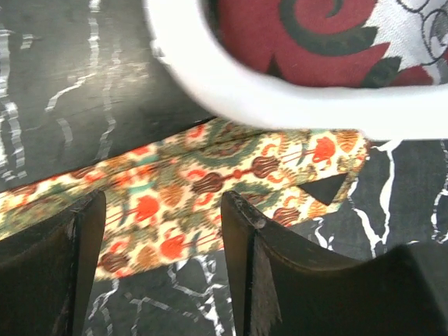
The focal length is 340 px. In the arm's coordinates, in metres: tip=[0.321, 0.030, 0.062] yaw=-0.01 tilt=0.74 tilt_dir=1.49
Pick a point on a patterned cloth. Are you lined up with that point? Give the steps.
Patterned cloth: pixel (163, 181)
Where the gripper would land if lowered straight down: (159, 177)
Offset right in the image: about 0.002 m
Offset up in the image: about -0.003 m
Image right, in the arm's axes = (cos(yaw), sin(yaw)) = (cos(-0.01), sin(-0.01)) = (1.000, -0.010)
Image up, in the arm's axes = (-sin(yaw), cos(yaw)) = (0.010, 1.000)
Move = offset right * image right + offset up * image up = 0.002 * (1.000, -0.010) + (-0.003) * (0.010, 1.000) = (0.002, -0.003) m
New position = tip + move = (0.321, 0.030) + (0.002, -0.003) = (0.323, 0.027) m
Length of the move = sqrt(0.002^2 + (-0.003)^2) = 0.004 m
Lined up (within 0.02 m)? 0.004 < 0.02, so yes
